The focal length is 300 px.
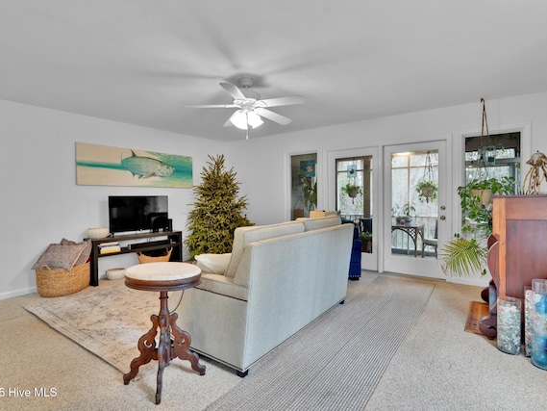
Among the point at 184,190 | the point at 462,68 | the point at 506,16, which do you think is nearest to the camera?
the point at 506,16

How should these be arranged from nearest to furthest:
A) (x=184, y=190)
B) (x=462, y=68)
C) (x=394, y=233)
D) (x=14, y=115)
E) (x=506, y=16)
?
(x=506, y=16), (x=462, y=68), (x=14, y=115), (x=394, y=233), (x=184, y=190)

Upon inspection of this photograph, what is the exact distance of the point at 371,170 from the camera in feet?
15.5

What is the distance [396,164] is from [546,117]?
1725 millimetres

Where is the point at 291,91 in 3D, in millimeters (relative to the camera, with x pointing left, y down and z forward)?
(-205, -1258, 3381)

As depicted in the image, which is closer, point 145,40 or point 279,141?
point 145,40

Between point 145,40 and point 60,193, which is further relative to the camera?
point 60,193

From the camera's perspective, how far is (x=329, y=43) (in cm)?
235

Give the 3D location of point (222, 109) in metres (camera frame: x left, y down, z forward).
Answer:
(0.68, -1.29, 4.09)

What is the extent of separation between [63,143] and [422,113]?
4.91 meters

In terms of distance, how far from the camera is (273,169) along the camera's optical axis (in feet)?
19.0

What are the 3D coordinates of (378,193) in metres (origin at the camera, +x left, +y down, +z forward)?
(-1.61, -0.18, 4.67)

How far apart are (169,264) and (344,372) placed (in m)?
1.37

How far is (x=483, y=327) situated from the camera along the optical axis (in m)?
2.50

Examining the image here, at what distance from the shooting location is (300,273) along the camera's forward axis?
2.42 metres

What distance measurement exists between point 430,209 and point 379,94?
72.3 inches

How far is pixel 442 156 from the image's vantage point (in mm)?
4134

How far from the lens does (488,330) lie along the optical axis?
2.47 metres

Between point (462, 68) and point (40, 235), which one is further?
point (40, 235)

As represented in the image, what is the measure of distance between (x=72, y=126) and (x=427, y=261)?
17.3 ft

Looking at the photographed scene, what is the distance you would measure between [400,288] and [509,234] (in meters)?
1.72

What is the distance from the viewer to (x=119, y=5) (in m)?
1.88

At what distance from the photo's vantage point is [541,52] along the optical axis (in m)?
2.53
